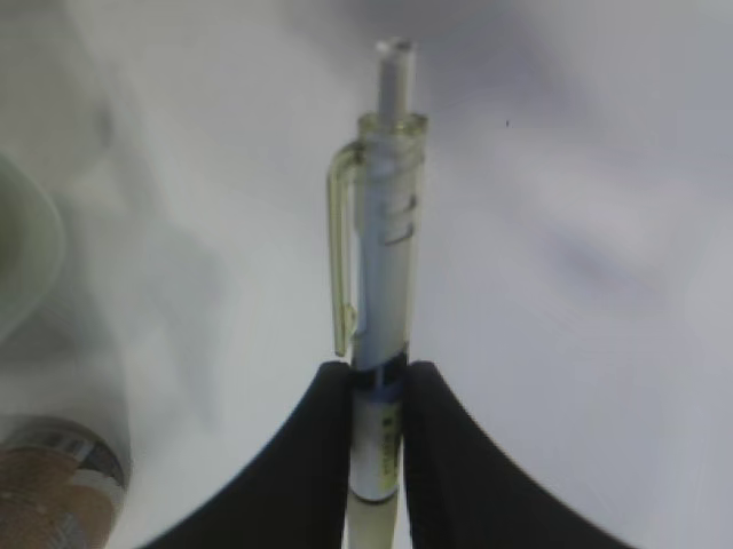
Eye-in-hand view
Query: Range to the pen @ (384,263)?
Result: Around 93 mm.
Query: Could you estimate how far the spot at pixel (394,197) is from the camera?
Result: Around 87 mm.
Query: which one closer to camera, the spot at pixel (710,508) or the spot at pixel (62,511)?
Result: Going with the spot at pixel (62,511).
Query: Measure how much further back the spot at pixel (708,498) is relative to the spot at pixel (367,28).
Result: by 54 mm
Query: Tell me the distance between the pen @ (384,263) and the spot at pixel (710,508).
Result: Close to 272 mm.
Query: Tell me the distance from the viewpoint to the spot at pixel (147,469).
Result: 243 mm or so.
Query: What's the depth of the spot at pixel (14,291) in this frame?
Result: Approximately 222 mm.
